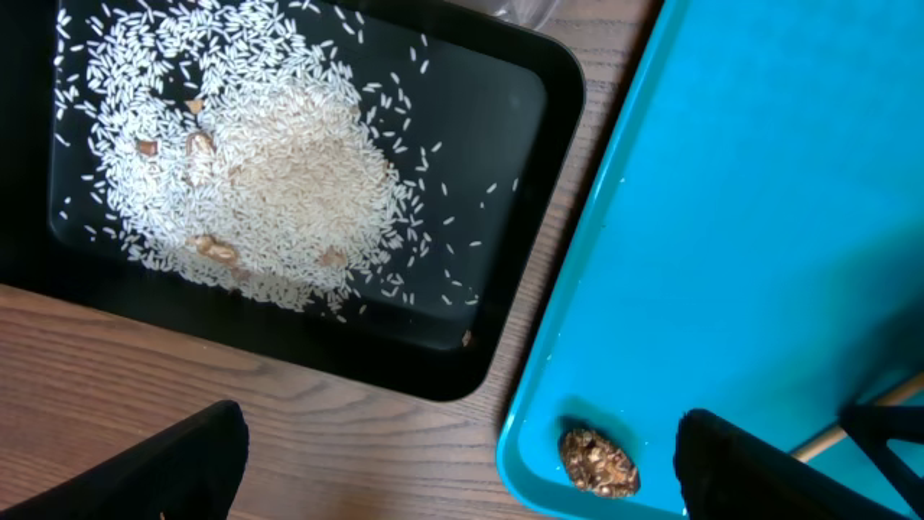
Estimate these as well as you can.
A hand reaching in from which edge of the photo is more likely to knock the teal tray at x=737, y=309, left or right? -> right
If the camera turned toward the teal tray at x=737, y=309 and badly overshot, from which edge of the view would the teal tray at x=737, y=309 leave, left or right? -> left
